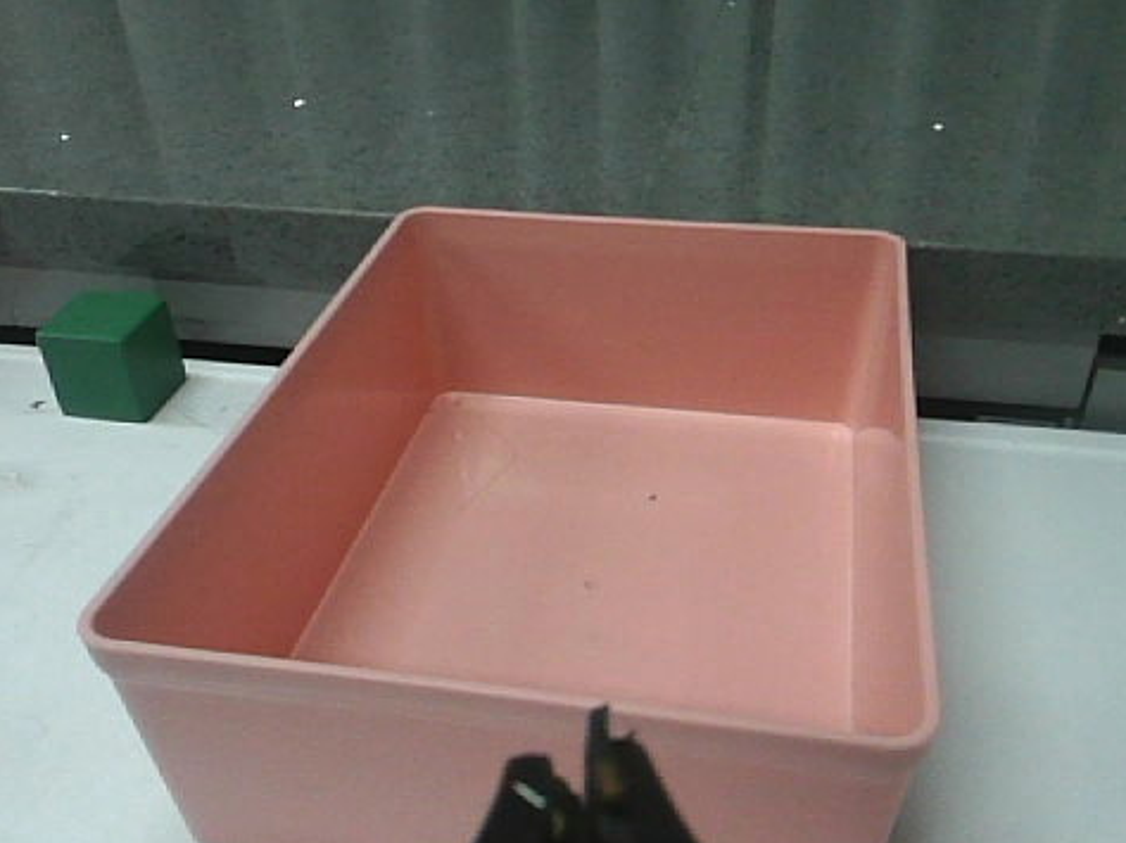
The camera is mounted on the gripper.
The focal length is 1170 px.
Q1. width of the green cube at (x=115, y=364), in centimeters? Round it. Leave out the unit.
A1. 6

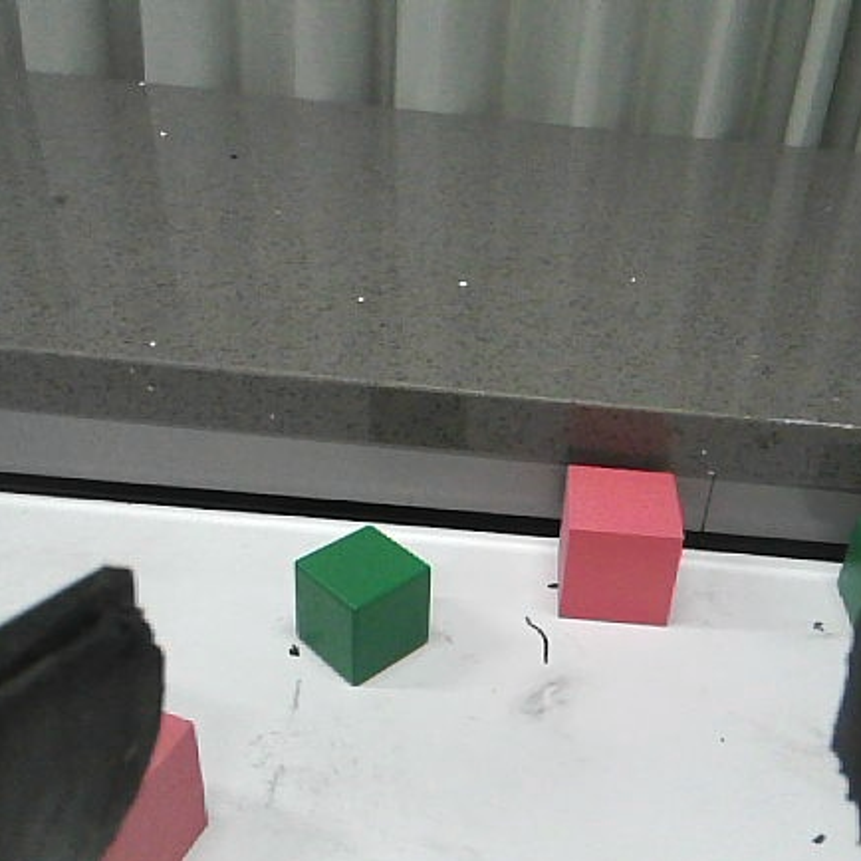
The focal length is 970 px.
Q2. width of the pink cube at (x=621, y=516), in centimeters? Round it. Leave out the unit.
A2. 6

